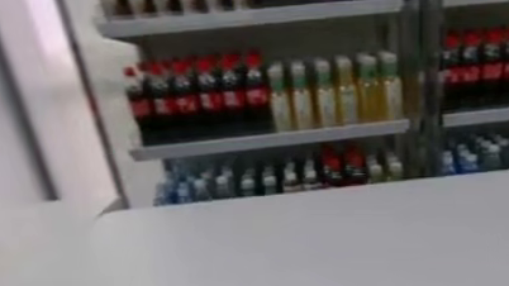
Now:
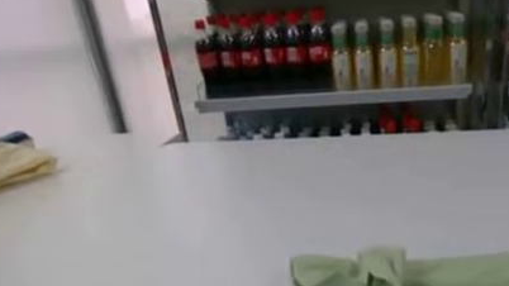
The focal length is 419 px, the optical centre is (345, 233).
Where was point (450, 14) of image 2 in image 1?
[382, 55]
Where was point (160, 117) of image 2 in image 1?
[89, 166]
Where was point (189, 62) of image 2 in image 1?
[120, 110]
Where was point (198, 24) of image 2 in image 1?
[127, 71]
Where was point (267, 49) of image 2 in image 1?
[204, 95]
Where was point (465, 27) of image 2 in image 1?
[397, 66]
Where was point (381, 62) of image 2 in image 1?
[320, 102]
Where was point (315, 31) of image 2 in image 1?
[252, 74]
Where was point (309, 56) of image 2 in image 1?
[247, 99]
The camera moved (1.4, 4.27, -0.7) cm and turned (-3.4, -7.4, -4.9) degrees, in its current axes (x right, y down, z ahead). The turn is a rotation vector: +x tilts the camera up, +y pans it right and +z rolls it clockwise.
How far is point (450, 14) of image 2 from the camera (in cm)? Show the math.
Same point in image 1: (382, 55)
Lens distortion: small
With the camera's turn undone = (382, 55) rotated by (3.4, 7.4, 4.9) degrees = (456, 27)
Shift in y = 27 - 14 = 13 px
Pixels from centre = 27 - 233 = -206 px
Depth = (focal length * move down - pixels from centre * move ahead) / shift = (419 * 4.27 - (-206) * (-0.7)) / 13 = (1789.13 - 144.2) / 13 = 1644.93 / 13 = 126.5 cm
